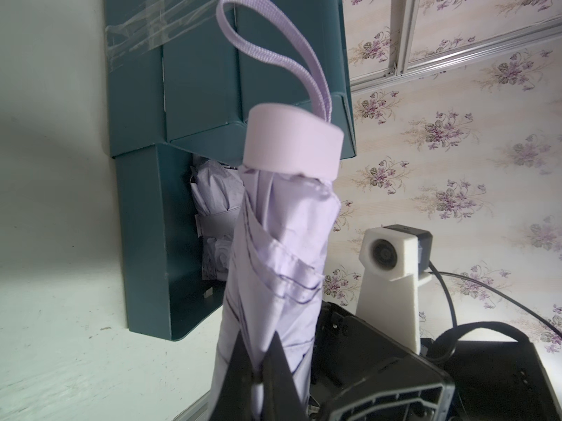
Input: From this vantage point, how far off is the bottom drawer at (141, 236)? Answer in cm. Number only.
Output: 21.4
Input: Guess how far the surface at (257, 227) is from the lens. Answer in cm. Number only.
Output: 8.2
Input: Estimate the distance between the camera and the surface at (465, 67). Answer in cm. Number only.
Output: 80.4
Input: Find the depth of the surface at (386, 245). Answer in cm. Number only.
Output: 18.7
Input: Estimate the camera's range to the surface at (119, 132). Answer in cm. Number only.
Output: 21.7
Input: Does the camera see the surface at (150, 59) from a shorter distance than the surface at (360, 90)? Reply YES or NO.
Output: YES
Input: How far is the surface at (417, 98) from where the picture was taken? Answer in cm. Number only.
Output: 84.2
Input: What is the distance between the bottom drawer at (141, 236) and the surface at (150, 59), measured point to point? Answer in cm. Number only.
Output: 15.2
